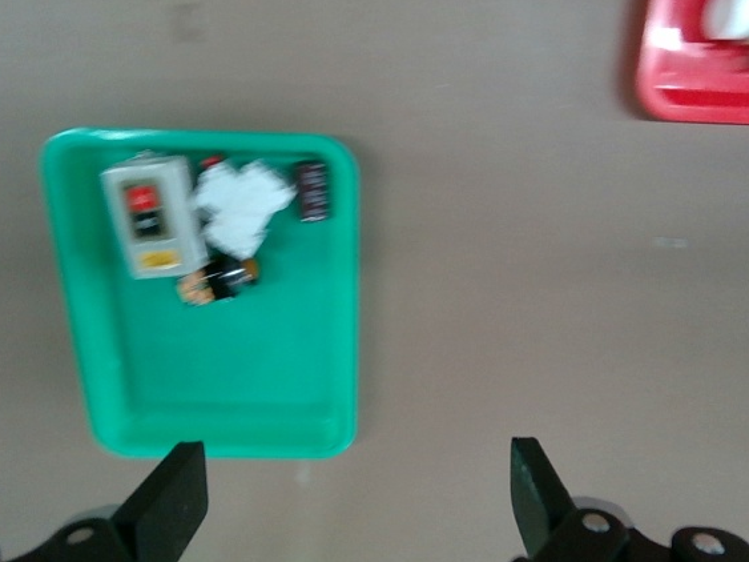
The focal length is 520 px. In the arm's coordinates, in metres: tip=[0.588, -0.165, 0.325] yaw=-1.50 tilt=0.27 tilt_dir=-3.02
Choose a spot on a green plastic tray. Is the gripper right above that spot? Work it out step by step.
Green plastic tray: at (249, 374)
Going straight down, the gripper lands at: (376, 194)
Offset right in the picture ~ -0.138 m
Offset up in the picture ~ -0.187 m
Picture right, in the arm's axes = (cos(yaw), sin(yaw)) = (cos(-1.50), sin(-1.50)) = (0.071, -0.997)
Picture up, in the arm's axes = (-sin(yaw), cos(yaw)) = (0.997, 0.071)
Move = offset right * picture right + offset up * picture up = -0.138 * (0.071, -0.997) + (-0.187) * (0.997, 0.071) = (-0.196, 0.124) m
Target = tip + move = (0.588, -0.165) + (-0.196, 0.124) = (0.392, -0.041) m
Distance to move = sqrt((-0.196)**2 + 0.124**2) = 0.232 m
Lined up (within 0.02 m)? 0.232 >= 0.02, so no
